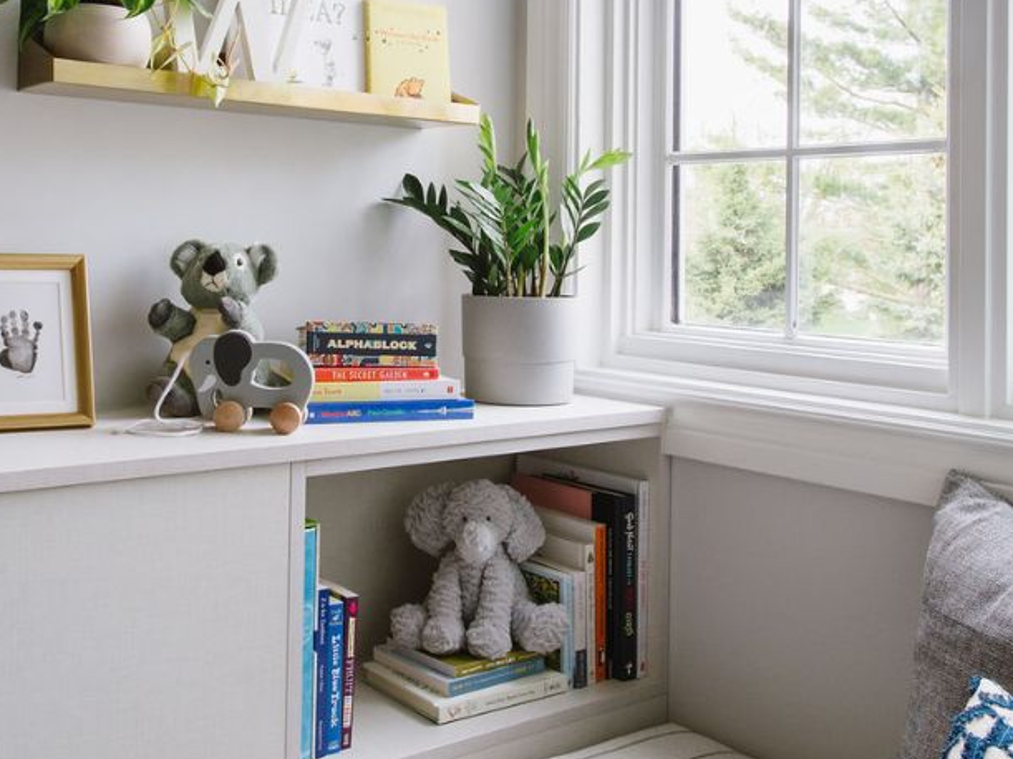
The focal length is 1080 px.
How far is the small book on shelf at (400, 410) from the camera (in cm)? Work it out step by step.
Endpoints: (308, 414), (474, 408)
Actual size ≈ 24.3 cm
Size in the image = √((474 - 308)² + (414 - 408)²) = 166 px
Depth = focal length · actual size / size in the image = 1080 · 24.3 / 166 = 158.1 cm
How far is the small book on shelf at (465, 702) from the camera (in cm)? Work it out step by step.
Endpoints: (364, 679), (568, 690)
Actual size ≈ 31.5 cm
Size in the image = √((568 - 364)² + (690 - 679)²) = 204 px
Depth = focal length · actual size / size in the image = 1080 · 31.5 / 204 = 166.8 cm
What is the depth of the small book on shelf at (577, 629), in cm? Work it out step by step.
Endpoints: (539, 558), (588, 685)
Actual size ≈ 22.1 cm
Size in the image = √((588 - 539)² + (685 - 558)²) = 136 px
Depth = focal length · actual size / size in the image = 1080 · 22.1 / 136 = 175.5 cm
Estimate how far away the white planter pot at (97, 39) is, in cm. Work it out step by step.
Endpoints: (43, 28), (153, 40)
Actual size ≈ 14.9 cm
Size in the image = √((153 - 43)² + (40 - 28)²) = 111 px
Depth = focal length · actual size / size in the image = 1080 · 14.9 / 111 = 145.0 cm
